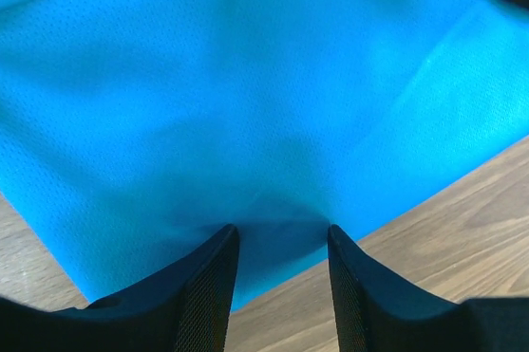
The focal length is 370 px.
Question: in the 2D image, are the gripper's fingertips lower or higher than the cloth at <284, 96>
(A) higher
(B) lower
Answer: B

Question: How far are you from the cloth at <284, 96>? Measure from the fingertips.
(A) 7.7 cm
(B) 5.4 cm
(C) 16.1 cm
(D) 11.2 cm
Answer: B

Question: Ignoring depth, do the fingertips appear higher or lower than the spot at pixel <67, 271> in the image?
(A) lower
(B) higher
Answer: B

